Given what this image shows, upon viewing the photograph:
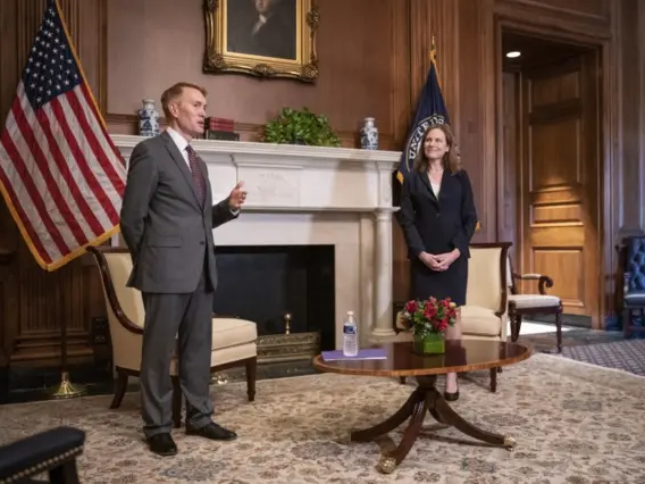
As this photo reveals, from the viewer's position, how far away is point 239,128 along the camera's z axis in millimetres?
5037

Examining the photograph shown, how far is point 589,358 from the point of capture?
16.8 ft

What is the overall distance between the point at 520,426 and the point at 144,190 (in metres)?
2.12

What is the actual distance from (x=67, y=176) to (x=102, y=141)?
32 centimetres

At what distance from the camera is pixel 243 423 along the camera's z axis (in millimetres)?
3246

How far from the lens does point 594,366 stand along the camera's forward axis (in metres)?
4.66

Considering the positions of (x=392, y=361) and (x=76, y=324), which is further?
(x=76, y=324)

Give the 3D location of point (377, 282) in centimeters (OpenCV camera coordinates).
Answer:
(46, 34, 530)

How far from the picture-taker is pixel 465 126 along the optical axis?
5.97 meters

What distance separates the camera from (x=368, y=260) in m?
5.40

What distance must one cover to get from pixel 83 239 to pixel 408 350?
2269 millimetres

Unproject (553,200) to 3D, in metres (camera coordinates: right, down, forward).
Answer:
(2.80, -0.50, 7.64)

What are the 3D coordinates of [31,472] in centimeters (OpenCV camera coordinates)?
(-59, 46, 128)

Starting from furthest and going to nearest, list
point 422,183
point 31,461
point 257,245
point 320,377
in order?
point 257,245
point 320,377
point 422,183
point 31,461

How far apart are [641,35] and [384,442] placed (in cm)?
636

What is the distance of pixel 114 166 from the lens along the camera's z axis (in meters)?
4.15

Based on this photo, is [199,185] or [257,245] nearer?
[199,185]

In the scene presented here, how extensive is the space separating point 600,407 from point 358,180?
2.61 meters

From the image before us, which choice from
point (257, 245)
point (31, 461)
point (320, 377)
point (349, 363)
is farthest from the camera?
point (257, 245)

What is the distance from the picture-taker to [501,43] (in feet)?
21.4

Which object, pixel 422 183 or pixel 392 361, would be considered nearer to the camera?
pixel 392 361

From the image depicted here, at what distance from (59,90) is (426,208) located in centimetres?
248

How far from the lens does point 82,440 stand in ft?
4.67
